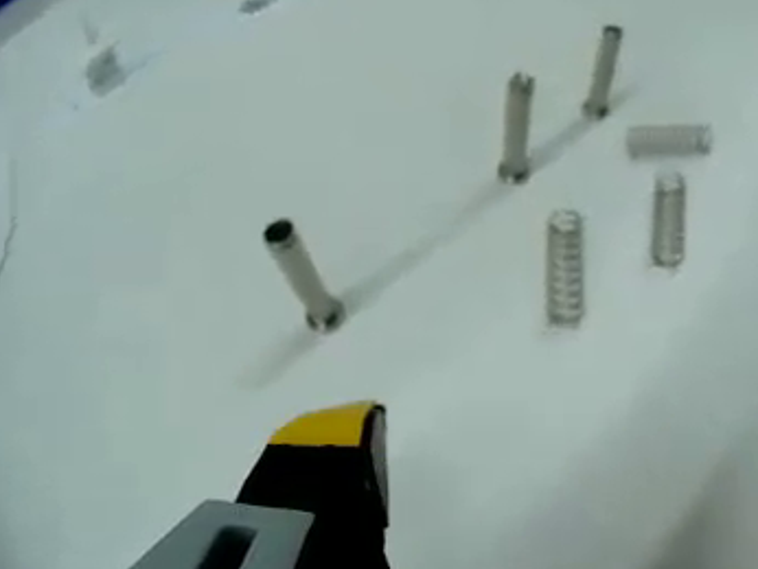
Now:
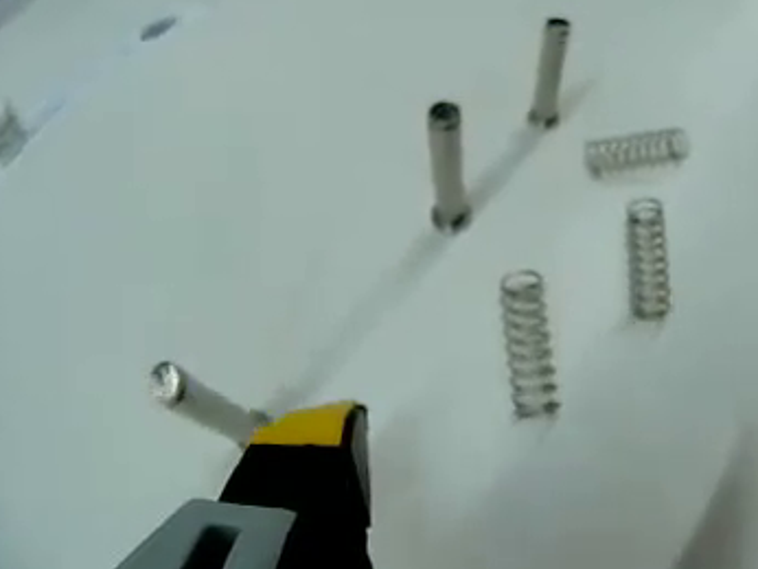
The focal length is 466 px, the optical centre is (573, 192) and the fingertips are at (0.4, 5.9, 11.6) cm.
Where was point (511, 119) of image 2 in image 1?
[568, 106]
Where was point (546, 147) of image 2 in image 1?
[595, 132]
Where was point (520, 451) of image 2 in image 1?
[546, 353]
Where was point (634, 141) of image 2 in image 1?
[669, 131]
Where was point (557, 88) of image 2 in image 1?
[609, 84]
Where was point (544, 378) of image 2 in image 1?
[573, 298]
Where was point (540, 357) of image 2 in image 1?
[572, 282]
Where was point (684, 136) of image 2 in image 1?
[712, 132]
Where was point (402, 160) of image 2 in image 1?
[475, 128]
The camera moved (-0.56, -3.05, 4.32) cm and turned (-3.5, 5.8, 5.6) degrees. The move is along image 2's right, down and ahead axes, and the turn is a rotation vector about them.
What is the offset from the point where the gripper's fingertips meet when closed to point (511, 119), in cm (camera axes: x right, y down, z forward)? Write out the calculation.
In image 1: (568, 106)
Lens distortion: small
Corrected for the turn = (568, 106) rotated by (3.5, -5.8, -5.6) degrees = (510, 79)
Disparity in y = 79 − 119 = -40 px
Pixels from centre = 79 − 192 = -113 px
Depth = (focal length × move down − pixels from centre × move ahead) / disparity = (466 × (-3.05) − (-113) × 4.32) / (-40) = (-1421.3 − (-488.16)) / (-40) = -933.14 / (-40) = 23.3 cm
Right of the camera = (x − centre x) × depth / focal length = (511 − 573) × 23.3 / 466 = -3.1 cm
Down from the camera = (y − centre y) × depth / focal length = (119 − 192) × 23.3 / 466 = -3.7 cm
Offset = (right, down, depth) − fingertips = (-3.1, -3.7, 23.3) − (0.4, 5.9, 11.6) = (-3.5, -9.6, 11.7) cm
Between the fingers? no
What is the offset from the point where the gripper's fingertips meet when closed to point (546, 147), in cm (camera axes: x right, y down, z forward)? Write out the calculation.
In image 1: (595, 132)
Lens distortion: small
Corrected for the turn = (595, 132) rotated by (3.5, -5.8, -5.6) degrees = (540, 103)
Disparity in y = 103 − 147 = -44 px
Pixels from centre = 103 − 192 = -89 px
Depth = (focal length × move down − pixels from centre × move ahead) / disparity = (466 × (-3.05) − (-89) × 4.32) / (-44) = (-1421.3 − (-384.48)) / (-44) = -1036.82 / (-44) = 23.6 cm
Right of the camera = (x − centre x) × depth / focal length = (546 − 573) × 23.6 / 466 = -1.4 cm
Down from the camera = (y − centre y) × depth / focal length = (147 − 192) × 23.6 / 466 = -2.3 cm
Offset = (right, down, depth) − fingertips = (-1.4, -2.3, 23.6) − (0.4, 5.9, 11.6) = (-1.8, -8.2, 12.0) cm
Between the fingers? no
